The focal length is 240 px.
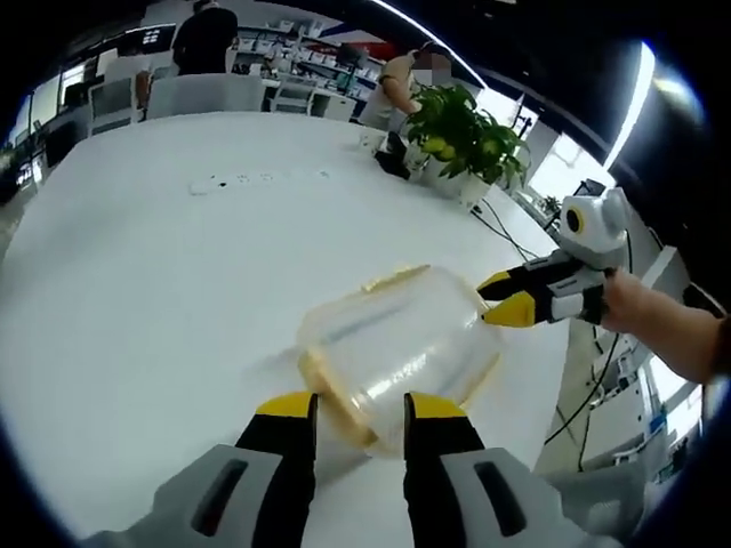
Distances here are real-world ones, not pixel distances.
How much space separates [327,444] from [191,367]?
0.403 ft

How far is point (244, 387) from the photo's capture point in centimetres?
15.9

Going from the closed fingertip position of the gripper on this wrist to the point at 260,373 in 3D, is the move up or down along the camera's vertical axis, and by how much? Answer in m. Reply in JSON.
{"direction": "down", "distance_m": 0.022}

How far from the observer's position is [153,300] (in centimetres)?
16.3

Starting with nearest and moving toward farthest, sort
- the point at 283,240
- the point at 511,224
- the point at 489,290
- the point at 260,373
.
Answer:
1. the point at 260,373
2. the point at 489,290
3. the point at 283,240
4. the point at 511,224

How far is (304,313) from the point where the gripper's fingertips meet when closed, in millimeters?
116

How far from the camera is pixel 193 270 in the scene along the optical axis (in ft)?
0.667

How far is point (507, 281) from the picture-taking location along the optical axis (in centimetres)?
21.7

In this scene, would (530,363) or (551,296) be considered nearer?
(551,296)

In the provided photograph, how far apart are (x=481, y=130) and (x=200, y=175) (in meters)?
0.627

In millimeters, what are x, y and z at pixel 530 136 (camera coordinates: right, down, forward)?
(3849, -3332, 3693)

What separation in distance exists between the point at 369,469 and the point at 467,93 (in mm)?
807

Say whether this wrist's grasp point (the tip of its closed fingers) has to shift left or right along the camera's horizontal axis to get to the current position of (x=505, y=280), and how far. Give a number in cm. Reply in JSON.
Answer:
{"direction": "right", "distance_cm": 15.2}

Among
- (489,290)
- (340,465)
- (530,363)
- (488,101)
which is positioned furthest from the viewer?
(488,101)

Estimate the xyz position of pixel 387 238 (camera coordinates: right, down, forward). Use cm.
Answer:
(4.1, -7.0, 37.0)

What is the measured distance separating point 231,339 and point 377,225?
283mm

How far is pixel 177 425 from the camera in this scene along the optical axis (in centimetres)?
11.4

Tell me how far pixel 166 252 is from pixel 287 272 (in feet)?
0.476

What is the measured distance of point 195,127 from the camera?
0.441 meters

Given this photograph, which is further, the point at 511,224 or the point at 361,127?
the point at 361,127

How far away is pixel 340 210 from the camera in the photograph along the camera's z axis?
371mm

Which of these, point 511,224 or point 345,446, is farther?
point 511,224

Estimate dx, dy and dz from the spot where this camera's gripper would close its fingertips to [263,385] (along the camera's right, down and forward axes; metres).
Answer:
(-0.074, 0.030, 0.042)

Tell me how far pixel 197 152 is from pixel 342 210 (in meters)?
0.337

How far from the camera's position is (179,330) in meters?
0.162

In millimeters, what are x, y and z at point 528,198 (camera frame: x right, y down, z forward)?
(2653, -1350, 2984)

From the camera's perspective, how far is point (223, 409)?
0.140 m
